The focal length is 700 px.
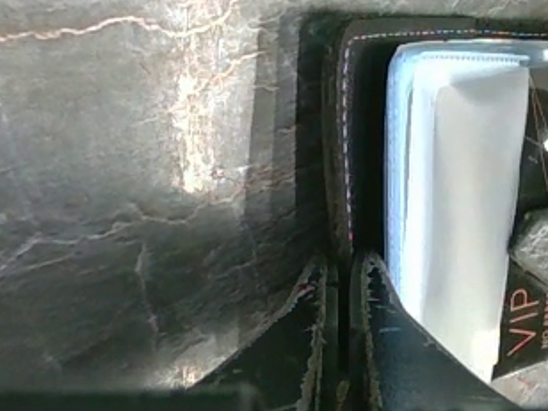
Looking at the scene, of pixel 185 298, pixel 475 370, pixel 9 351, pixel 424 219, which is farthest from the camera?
pixel 475 370

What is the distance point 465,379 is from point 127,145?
0.207 ft

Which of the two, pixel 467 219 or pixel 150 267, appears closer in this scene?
pixel 150 267

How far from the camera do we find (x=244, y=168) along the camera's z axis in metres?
0.130

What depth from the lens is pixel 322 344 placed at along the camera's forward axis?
0.326 ft

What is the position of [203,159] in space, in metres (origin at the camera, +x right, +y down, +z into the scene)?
(-0.012, -0.008, 0.123)

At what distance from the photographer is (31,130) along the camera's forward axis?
3.98 inches

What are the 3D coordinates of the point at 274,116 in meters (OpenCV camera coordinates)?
(0.000, -0.017, 0.131)

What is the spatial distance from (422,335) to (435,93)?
6.1 centimetres

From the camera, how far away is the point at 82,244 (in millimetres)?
112

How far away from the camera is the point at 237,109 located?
12.5cm

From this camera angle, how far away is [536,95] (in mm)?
166

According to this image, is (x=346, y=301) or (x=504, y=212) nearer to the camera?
(x=346, y=301)

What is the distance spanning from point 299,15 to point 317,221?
44 millimetres

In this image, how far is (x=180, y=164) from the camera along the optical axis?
0.120 metres

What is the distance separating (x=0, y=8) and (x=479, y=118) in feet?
0.332

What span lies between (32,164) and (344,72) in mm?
60

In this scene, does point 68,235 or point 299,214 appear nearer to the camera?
point 68,235

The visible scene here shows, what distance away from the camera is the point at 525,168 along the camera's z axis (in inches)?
6.74

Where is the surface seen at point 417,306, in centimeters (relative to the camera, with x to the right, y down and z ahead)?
(3.3, 2.3, 15.7)

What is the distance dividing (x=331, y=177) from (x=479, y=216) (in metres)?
0.045

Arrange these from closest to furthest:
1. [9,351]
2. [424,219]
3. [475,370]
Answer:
[9,351], [424,219], [475,370]

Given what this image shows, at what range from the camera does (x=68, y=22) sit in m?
0.100
